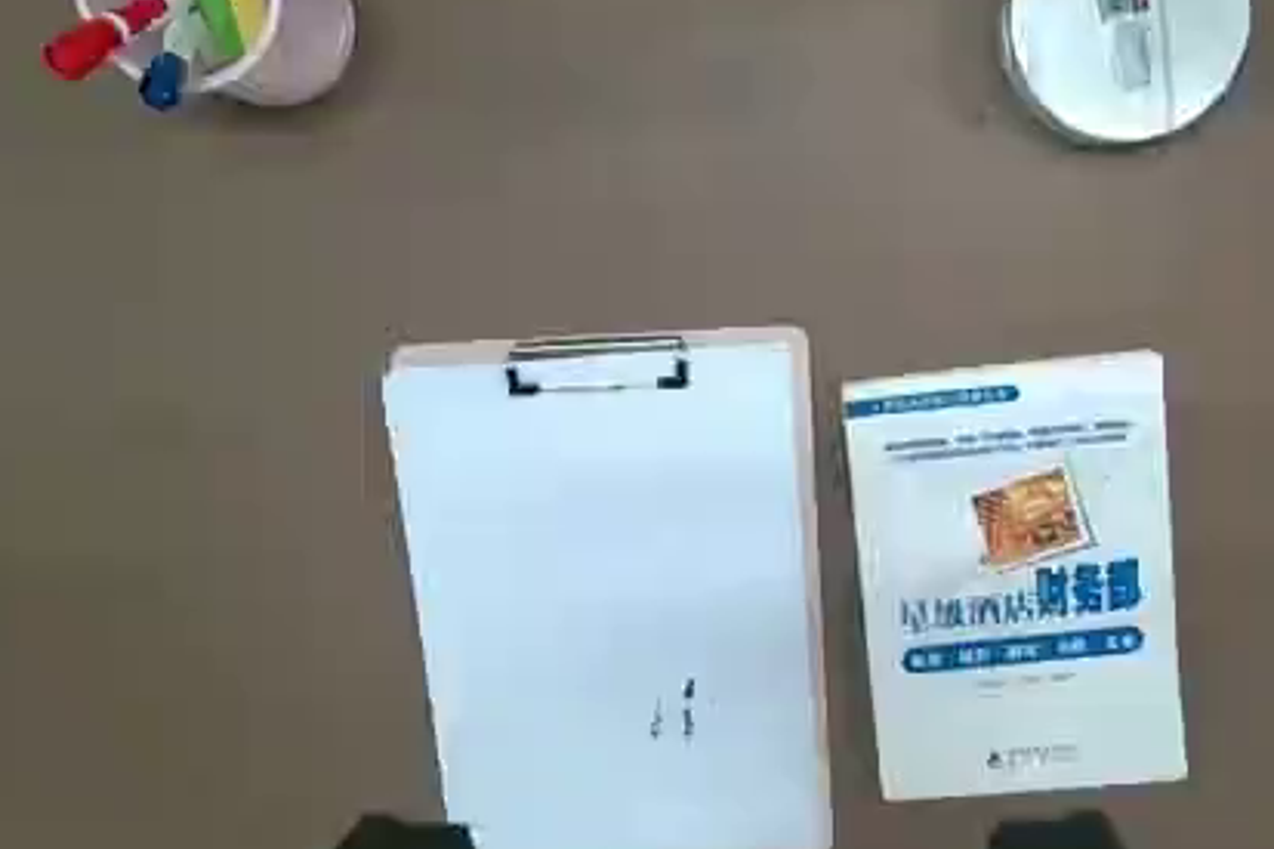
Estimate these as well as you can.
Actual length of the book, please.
I'd say 24.1 centimeters.
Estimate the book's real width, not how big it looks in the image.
It measures about 16.8 centimeters.
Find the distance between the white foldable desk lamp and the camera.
Around 58.1 centimeters.
